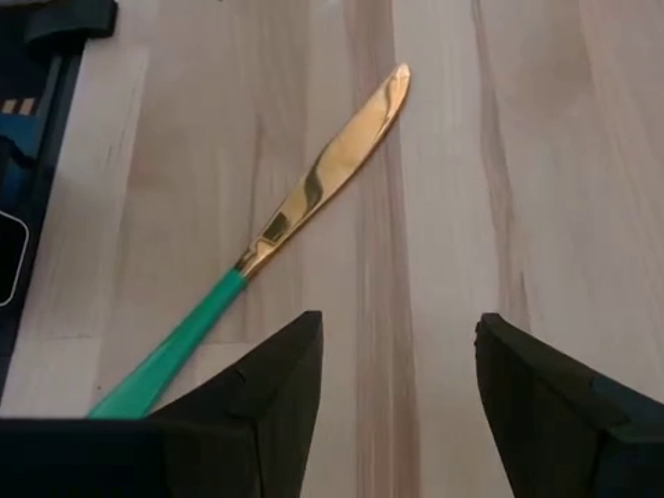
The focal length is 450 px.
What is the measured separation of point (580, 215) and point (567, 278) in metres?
0.030

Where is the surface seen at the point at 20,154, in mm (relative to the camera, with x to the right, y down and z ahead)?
(-169, -51, 250)

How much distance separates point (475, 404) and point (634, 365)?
6.2 cm

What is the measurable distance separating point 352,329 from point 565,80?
158mm

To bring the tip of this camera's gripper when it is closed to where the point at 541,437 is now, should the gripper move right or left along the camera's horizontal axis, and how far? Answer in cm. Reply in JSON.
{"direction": "right", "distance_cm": 1.8}

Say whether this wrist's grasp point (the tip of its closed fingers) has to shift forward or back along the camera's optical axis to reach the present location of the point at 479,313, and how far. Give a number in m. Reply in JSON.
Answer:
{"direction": "forward", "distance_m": 0.073}

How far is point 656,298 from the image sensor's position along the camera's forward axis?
169mm

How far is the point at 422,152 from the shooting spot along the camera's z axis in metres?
0.212

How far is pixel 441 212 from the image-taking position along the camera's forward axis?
20.0cm

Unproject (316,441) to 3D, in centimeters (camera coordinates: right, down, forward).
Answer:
(-0.6, 7.7, 17.7)

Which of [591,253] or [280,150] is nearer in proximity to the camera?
[591,253]

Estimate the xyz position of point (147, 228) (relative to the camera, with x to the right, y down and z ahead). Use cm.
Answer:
(-9.2, -1.0, 22.8)

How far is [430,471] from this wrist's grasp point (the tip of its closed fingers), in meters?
0.089

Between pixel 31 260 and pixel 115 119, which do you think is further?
pixel 115 119

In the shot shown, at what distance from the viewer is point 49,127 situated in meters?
0.264

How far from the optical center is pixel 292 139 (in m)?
0.229

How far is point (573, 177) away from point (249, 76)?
0.175 m

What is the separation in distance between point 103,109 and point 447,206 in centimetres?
20.3

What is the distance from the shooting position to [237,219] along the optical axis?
0.721 feet

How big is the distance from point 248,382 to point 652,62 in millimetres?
242

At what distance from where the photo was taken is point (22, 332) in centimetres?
22.2

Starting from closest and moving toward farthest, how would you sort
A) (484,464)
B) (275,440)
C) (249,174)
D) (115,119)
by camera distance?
1. (275,440)
2. (484,464)
3. (249,174)
4. (115,119)

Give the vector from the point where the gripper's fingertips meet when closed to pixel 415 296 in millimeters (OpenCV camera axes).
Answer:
(19, 1, 81)

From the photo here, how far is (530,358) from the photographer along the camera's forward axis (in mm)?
77

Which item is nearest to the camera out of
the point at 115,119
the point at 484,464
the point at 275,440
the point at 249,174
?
the point at 275,440

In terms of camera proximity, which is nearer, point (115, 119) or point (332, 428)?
point (332, 428)

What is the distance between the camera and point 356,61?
0.238 metres
